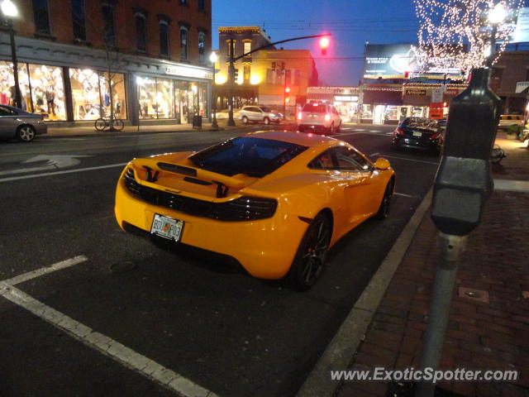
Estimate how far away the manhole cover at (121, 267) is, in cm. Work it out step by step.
Edges: (110, 268), (135, 264)
Actual size ≈ 26.5 cm
Size in the image = √((135 − 110)² + (268 − 264)²) = 25 px
Focal length ≈ 390 px
Depth = focal length × actual size ÷ size in the image = 390 × 26.5 ÷ 25 = 413.4 cm
